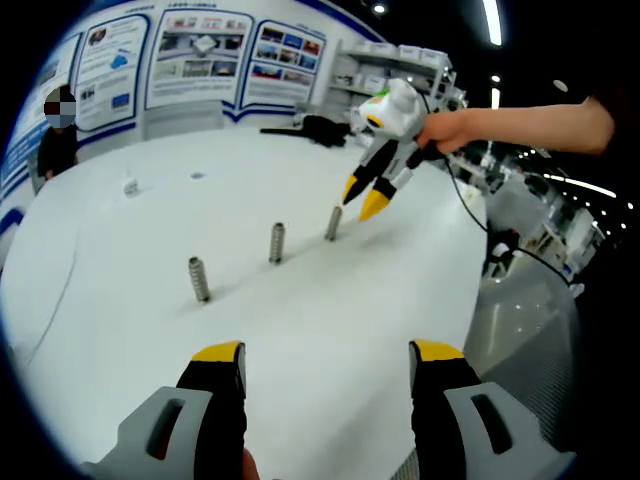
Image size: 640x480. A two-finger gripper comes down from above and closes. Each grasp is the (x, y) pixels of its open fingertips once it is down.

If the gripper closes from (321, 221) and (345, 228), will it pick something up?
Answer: Yes

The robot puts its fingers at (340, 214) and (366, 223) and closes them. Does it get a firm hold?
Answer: No

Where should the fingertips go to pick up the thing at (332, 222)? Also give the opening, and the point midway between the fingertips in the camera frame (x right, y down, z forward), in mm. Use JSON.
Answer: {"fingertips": [[319, 220], [347, 229]], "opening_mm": 46, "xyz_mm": [15, -30, 322]}

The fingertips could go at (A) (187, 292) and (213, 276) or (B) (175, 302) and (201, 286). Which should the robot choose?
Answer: A

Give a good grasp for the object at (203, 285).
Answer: [[193, 295], [206, 272]]

